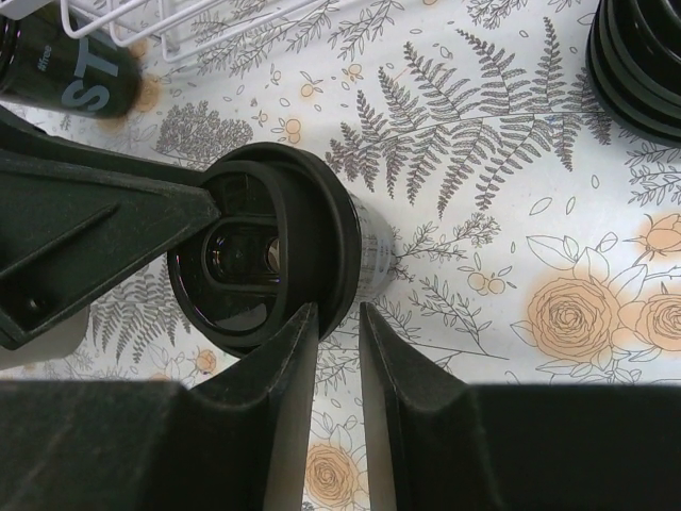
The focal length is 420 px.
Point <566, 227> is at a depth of two hundred six millimetres.
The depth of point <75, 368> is three hundred sixty-eight millimetres.
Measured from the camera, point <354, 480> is two hundred fifty-five millimetres away.
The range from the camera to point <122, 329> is three hundred forty-one millimetres.
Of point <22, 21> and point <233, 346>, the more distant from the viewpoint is point <22, 21>.
